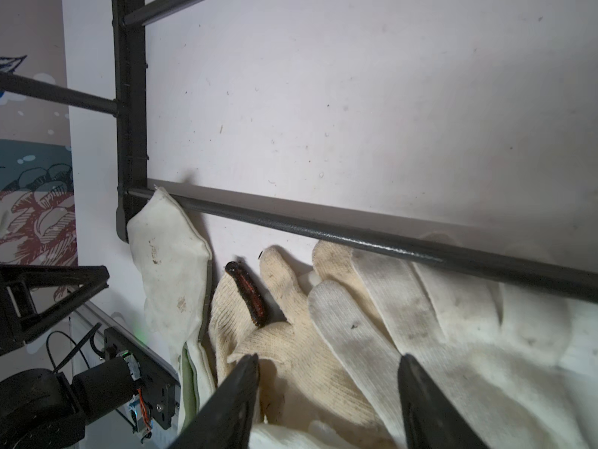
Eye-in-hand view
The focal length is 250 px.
Input: Moving the dark-edged cuff and the knit gloves only sideways so that one eclipses the other as seen from the camera, which gets eclipsed, the dark-edged cuff or the knit gloves?
Output: The dark-edged cuff.
Input: With the camera's leftward direction counted as positive, is the sideways correction the gripper needs to line up with the dark-edged cuff negative or positive?
Output: Positive.
Input: Of the knit gloves or the dark-edged cuff, which would a left-moving sweep hit last?
Output: The dark-edged cuff.
